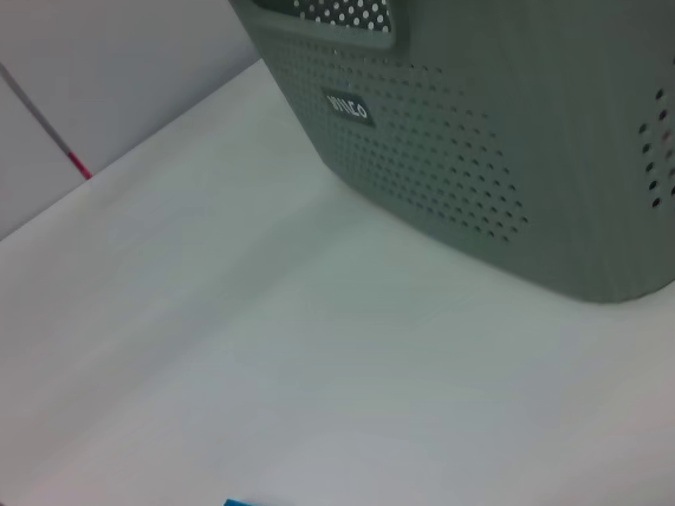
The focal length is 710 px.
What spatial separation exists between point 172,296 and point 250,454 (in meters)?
0.198

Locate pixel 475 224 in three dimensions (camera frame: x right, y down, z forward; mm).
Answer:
(77, -16, 400)

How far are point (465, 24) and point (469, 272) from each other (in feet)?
0.608

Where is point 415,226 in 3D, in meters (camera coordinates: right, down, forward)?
(0.053, -0.018, 0.482)

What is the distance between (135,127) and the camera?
2.791 feet

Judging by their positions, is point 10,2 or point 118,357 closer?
point 118,357

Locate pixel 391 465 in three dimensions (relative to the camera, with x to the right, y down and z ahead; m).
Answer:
(0.027, 0.105, 0.357)

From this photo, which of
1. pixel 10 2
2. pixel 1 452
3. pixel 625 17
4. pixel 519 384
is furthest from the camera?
pixel 10 2

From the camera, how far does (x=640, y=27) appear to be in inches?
10.80

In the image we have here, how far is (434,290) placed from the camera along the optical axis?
43.6cm

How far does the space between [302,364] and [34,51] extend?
1.709ft

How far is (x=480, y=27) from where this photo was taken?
27.7 centimetres

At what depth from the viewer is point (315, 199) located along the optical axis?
575 mm

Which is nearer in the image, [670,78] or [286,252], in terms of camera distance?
[670,78]

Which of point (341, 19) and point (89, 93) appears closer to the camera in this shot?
point (341, 19)

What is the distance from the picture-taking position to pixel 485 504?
320mm

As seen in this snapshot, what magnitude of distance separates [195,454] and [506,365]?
0.189 meters

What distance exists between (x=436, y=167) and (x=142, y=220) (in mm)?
389

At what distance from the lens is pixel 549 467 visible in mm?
320

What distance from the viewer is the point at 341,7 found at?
0.591 m

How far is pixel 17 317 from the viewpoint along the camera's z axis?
26.11 inches

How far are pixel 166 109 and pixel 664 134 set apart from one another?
0.662 meters

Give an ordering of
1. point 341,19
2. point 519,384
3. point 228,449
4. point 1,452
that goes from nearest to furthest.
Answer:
1. point 519,384
2. point 228,449
3. point 1,452
4. point 341,19
